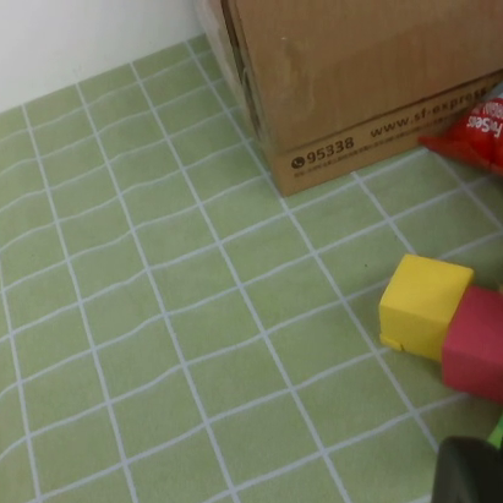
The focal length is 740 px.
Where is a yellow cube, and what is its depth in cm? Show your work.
Position in the image: (421, 305)
Edge pixels: (403, 351), (438, 260)
Apparent span = sqrt((438 - 403)^2 + (351 - 260)^2) = 97 px
True span: about 5.0 cm
Depth = focal length * true span / apparent span = 740 * 5.0 / 97 = 38.1 cm
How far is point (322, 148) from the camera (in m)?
0.46
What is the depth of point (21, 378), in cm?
45.3
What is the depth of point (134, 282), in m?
0.48
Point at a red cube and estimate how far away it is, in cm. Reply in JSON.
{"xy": [488, 342], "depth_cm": 33.9}
